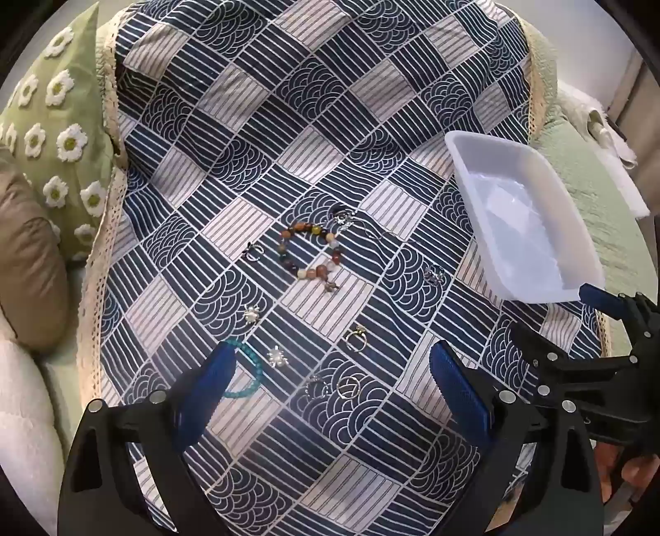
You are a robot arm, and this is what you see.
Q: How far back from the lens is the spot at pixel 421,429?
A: Roughly 20.4 centimetres.
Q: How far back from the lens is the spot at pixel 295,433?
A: Roughly 20.4 centimetres.
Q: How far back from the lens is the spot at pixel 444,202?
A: Roughly 33.6 centimetres.
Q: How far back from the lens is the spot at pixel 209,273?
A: Roughly 27.8 centimetres.
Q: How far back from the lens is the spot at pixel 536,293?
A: Roughly 19.9 centimetres.
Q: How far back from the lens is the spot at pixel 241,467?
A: Roughly 18.2 centimetres.
